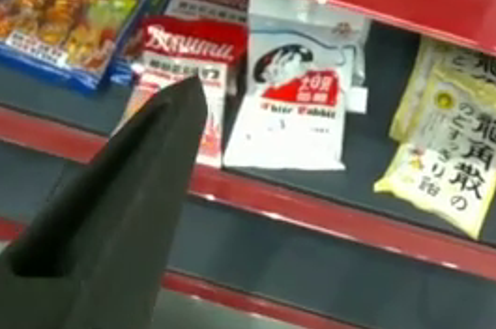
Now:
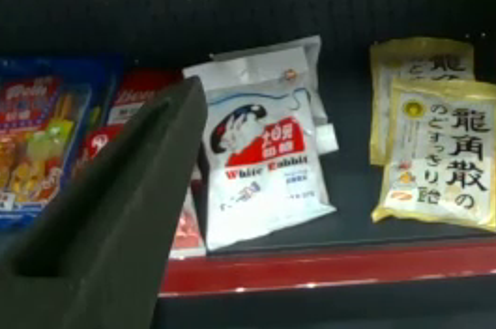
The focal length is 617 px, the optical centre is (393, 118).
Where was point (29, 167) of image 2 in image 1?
[86, 31]
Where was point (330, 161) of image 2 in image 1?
[354, 121]
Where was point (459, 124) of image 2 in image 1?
[479, 129]
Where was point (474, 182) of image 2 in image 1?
[473, 188]
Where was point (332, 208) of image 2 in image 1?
[342, 166]
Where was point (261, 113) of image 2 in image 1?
[307, 56]
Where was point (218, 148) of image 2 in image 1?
[259, 77]
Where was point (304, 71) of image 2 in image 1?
[358, 29]
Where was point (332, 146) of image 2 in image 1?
[360, 108]
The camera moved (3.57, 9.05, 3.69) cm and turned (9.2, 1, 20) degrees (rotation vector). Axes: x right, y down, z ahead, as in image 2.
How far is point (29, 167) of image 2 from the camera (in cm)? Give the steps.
In image 1: (86, 31)
Lens distortion: small
With the camera's turn undone = (86, 31) rotated by (-9.2, -1, -20) degrees = (77, 242)
Disparity in y = 242 - 167 = 75 px
Pixels from centre = 242 - 118 = 124 px
Depth = (focal length × move down - pixels from centre × move ahead) / disparity = (617 × 9.05 - 124 × 3.69) / 75 = (5583.85 - 457.56) / 75 = 5126.29 / 75 = 68.4 cm
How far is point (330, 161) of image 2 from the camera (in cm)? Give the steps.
In image 1: (354, 121)
Lens distortion: small
With the camera's turn undone = (354, 121) rotated by (-9.2, -1, -20) degrees = (363, 234)
Disparity in y = 234 - 161 = 73 px
Pixels from centre = 234 - 118 = 116 px
Depth = (focal length × move down - pixels from centre × move ahead) / disparity = (617 × 9.05 - 116 × 3.69) / 73 = (5583.85 - 428.04) / 73 = 5155.81 / 73 = 70.6 cm
